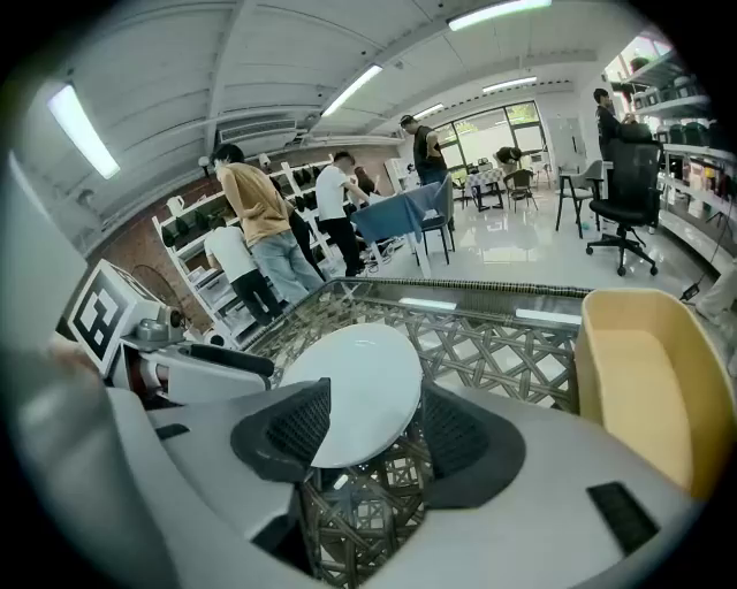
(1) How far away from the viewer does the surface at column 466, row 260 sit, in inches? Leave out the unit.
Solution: 65.2
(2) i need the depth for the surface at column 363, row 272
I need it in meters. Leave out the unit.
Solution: 2.391
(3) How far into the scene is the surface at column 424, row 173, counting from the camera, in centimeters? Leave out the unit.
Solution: 196.5
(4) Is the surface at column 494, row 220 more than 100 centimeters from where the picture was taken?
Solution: yes
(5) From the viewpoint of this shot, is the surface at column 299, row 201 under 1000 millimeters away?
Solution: no
